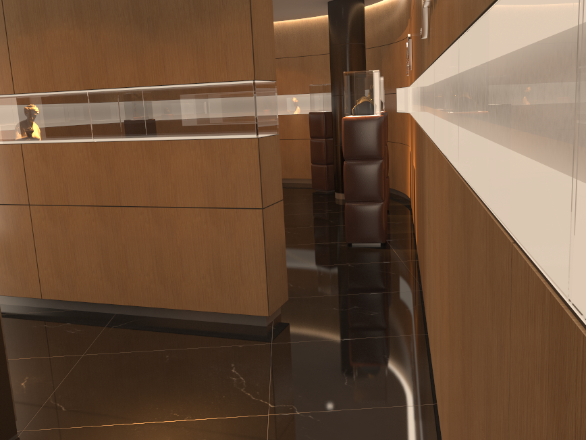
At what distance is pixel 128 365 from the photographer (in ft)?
13.4

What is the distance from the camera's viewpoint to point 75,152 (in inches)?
192

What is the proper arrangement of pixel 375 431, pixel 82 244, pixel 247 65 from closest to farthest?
pixel 375 431, pixel 247 65, pixel 82 244

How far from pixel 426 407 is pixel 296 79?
9803 millimetres

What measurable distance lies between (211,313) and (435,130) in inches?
102

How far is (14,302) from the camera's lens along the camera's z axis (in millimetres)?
5498

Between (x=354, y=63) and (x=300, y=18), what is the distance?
251cm

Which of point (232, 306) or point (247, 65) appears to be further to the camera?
point (232, 306)

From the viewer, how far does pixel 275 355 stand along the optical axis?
13.4 feet

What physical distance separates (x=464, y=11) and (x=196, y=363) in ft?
10.2

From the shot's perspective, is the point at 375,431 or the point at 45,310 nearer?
the point at 375,431

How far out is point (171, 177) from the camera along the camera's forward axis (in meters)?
4.61

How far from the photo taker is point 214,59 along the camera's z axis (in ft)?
14.1

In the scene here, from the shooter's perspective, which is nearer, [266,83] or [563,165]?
[563,165]

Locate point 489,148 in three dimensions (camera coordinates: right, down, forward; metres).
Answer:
(0.40, -0.15, 1.21)

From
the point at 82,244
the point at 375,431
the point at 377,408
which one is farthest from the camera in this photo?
the point at 82,244

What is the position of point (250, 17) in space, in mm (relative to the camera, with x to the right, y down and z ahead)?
(-291, -1399, 4139)

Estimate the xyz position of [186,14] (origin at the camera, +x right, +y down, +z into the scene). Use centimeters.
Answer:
(-76, -147, 430)

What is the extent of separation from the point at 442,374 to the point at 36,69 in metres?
3.96

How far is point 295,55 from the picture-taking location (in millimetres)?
12167

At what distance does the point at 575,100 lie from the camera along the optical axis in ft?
2.03

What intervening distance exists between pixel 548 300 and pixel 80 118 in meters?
4.62

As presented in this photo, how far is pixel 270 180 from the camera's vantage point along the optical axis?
14.8ft
